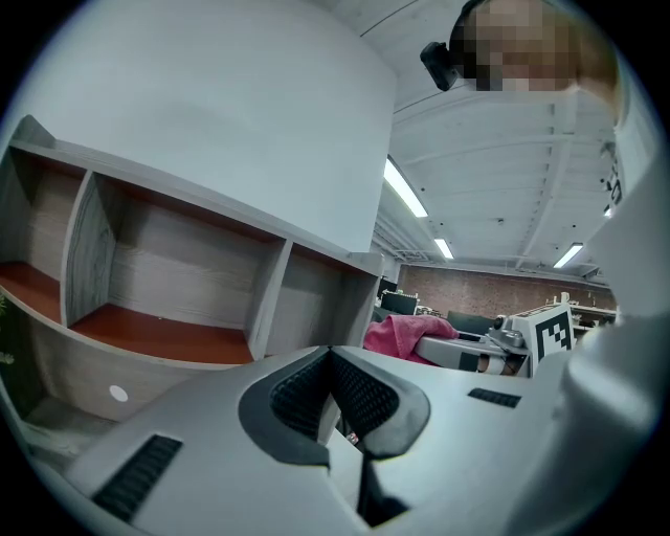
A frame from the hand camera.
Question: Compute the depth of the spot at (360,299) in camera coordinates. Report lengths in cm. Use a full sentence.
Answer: The z-distance from the camera to the spot at (360,299) is 42.1 centimeters.

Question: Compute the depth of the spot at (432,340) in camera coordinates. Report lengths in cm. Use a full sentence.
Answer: The z-distance from the camera to the spot at (432,340) is 14.6 centimeters.

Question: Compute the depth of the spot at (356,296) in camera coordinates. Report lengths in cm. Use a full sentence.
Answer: The z-distance from the camera to the spot at (356,296) is 43.3 centimeters.

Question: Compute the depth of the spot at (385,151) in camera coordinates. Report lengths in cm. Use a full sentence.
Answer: The z-distance from the camera to the spot at (385,151) is 61.1 centimeters.

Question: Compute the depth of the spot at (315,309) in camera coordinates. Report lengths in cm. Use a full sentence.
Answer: The z-distance from the camera to the spot at (315,309) is 43.8 centimeters.

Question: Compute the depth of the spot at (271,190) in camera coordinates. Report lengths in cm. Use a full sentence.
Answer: The z-distance from the camera to the spot at (271,190) is 33.1 centimeters.

